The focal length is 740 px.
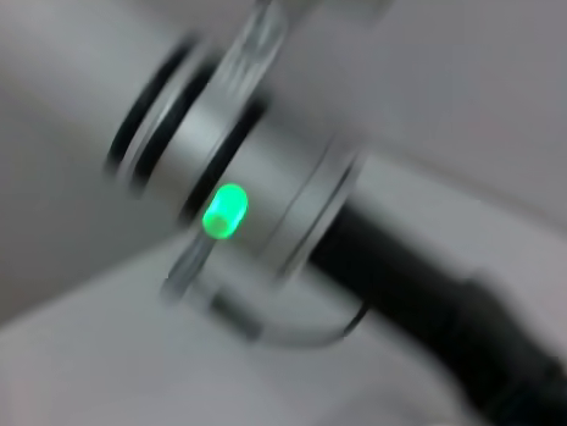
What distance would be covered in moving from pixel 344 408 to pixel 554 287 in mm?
181

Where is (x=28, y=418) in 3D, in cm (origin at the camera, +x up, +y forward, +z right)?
(-15.9, 57.9, -19.8)

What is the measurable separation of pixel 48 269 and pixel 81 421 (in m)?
0.487

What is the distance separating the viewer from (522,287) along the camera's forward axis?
0.562 metres

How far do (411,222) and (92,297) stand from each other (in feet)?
1.008

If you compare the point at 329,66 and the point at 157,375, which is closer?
the point at 157,375

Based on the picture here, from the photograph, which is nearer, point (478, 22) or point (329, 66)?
point (478, 22)

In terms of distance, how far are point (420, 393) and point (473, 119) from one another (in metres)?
0.265

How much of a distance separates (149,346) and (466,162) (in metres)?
0.333

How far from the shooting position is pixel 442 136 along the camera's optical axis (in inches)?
27.79

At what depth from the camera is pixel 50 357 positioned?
0.639 meters

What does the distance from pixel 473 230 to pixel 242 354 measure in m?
0.224

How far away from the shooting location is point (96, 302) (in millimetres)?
693

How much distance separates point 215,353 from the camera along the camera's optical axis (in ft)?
1.924

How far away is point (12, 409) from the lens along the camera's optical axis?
59.2 centimetres

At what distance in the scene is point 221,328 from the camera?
610 mm

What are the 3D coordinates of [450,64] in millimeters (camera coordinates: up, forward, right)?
(129, 644, 145)

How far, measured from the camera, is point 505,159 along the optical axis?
646 mm

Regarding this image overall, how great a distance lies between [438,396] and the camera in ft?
1.625

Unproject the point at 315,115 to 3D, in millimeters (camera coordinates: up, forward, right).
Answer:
(119, 898, 39)
